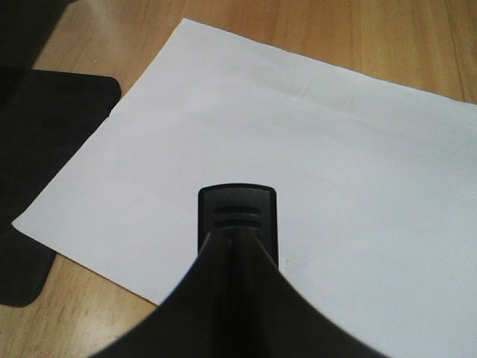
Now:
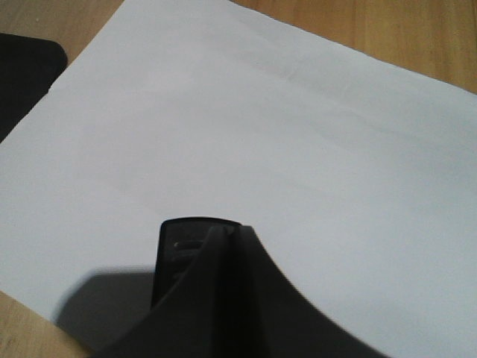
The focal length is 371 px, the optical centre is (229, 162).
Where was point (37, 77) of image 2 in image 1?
[100, 104]
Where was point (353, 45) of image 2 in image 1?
[352, 68]
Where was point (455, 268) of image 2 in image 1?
[448, 238]
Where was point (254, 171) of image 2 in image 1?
[276, 169]
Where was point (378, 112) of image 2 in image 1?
[376, 119]
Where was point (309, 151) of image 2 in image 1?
[320, 151]
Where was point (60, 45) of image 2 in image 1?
[116, 80]
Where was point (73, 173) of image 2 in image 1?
[130, 177]
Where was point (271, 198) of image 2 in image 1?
[291, 189]
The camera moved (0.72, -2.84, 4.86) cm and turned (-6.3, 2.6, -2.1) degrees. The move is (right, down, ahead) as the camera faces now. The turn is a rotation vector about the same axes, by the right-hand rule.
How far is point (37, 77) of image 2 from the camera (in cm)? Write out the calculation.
Same point in image 1: (100, 104)
Lens distortion: small
Without the rotation = (100, 104) rotated by (6.3, -2.6, 2.1) degrees = (80, 55)
Shift in x = 80 - 37 = 43 px
Pixels from centre = 80 - 229 = -149 px
Depth = (focal length × move right - pixels from centre × move ahead) / shift = (371 × 0.72 - (-149) × 4.86) / 43 = (267.12 - (-724.14)) / 43 = 991.26 / 43 = 23.1 cm
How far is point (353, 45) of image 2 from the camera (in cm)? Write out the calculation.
Same point in image 1: (352, 68)
Lens distortion: small
Without the rotation = (352, 68) rotated by (6.3, -2.6, 2.1) degrees = (342, 29)
Shift in y = 29 - 45 = -16 px
Pixels from centre = 29 - 162 = -133 px
Depth = (focal length × move down - pixels from centre × move ahead) / shift = (371 × (-2.84) - (-133) × 4.86) / (-16) = (-1053.64 - (-646.38)) / (-16) = -407.26 / (-16) = 25.5 cm
